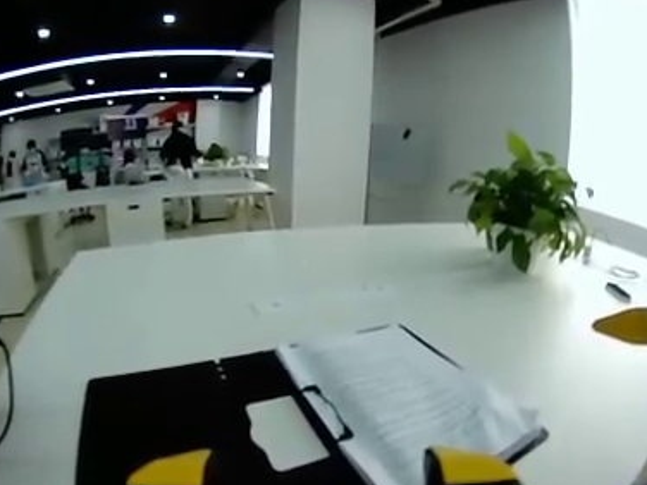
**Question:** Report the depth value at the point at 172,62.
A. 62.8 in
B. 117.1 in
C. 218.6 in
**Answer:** C

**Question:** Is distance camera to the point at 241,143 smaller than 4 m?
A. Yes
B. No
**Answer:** B

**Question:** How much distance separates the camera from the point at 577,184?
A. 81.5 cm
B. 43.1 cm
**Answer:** A

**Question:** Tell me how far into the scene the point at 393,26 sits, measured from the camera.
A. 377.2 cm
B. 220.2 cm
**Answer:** A

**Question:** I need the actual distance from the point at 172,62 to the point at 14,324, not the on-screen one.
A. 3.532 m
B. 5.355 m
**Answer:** B

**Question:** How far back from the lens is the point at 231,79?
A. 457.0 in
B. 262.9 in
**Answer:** B

